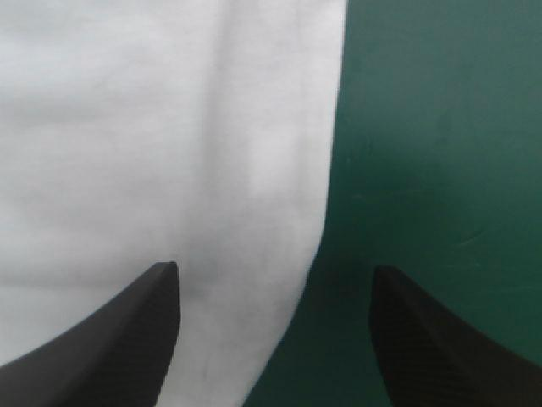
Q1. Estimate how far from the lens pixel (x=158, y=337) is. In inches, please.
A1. 4.1

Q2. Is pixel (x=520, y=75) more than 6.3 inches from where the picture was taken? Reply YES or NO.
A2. NO

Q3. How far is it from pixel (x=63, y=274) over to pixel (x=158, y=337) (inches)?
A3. 2.0

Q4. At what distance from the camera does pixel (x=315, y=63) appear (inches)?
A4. 4.5

